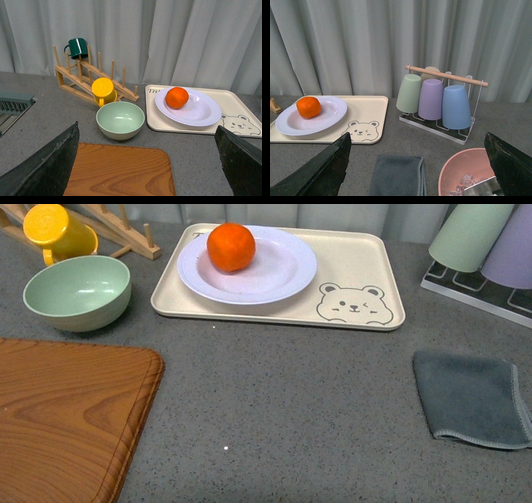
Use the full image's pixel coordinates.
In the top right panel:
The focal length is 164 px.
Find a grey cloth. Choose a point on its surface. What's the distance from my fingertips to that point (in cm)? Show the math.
Where the fingertips would meet: at (413, 136), depth ≈ 10.0 cm
Grey cloth: at (397, 176), depth ≈ 37.6 cm
Forward = object depth - fingertip depth = 37.6 - 10.0 = 27.6 cm
Right of the fingertips ≈ -1.5 cm
Down from the fingertips ≈ 15.5 cm
Total distance = sqrt(forward^2 + right^2 + down^2) = sqrt(27.6^2 + (-1.5)^2 + 15.5^2) = 31.7 cm
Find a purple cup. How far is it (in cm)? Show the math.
Position in the image: (430, 99)
Edges: (429, 119), (432, 78)
Size in pixels = sqrt((432 - 429)^2 + (119 - 78)^2) = 41 px
Actual size ≈ 11.9 cm
Distance from the camera = focal length * actual size / size in pixels = 164 * 11.9 / 41 = 47.6 cm
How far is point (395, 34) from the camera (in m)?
0.62
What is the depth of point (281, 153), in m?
0.45
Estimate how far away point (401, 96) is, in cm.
51.1
